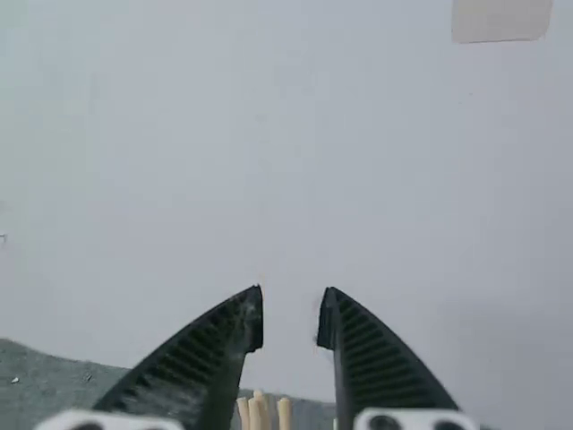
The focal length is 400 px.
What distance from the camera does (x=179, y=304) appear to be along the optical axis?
0.44 metres

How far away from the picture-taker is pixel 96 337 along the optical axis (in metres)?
0.51

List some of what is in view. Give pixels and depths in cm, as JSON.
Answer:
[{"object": "white wall", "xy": [286, 135], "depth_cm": 32.9}]

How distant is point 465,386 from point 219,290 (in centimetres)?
24.4

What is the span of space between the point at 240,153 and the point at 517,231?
226 mm

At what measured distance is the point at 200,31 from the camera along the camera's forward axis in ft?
1.03

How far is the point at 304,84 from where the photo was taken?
0.31 metres

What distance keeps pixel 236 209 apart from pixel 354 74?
0.16m

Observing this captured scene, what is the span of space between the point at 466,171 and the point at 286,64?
15.5 centimetres

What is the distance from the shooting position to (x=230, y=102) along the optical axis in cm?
33.3

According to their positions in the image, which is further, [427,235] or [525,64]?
[427,235]

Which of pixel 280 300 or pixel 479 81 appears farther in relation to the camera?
pixel 280 300

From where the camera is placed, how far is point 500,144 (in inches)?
10.98

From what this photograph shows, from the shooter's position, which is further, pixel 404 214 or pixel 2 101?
pixel 2 101

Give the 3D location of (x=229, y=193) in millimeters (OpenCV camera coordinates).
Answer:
(-60, -21, 367)

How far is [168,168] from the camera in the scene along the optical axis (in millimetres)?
377

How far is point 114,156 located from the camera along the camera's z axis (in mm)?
390

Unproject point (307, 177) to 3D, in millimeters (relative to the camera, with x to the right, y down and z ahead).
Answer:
(10, -32, 337)
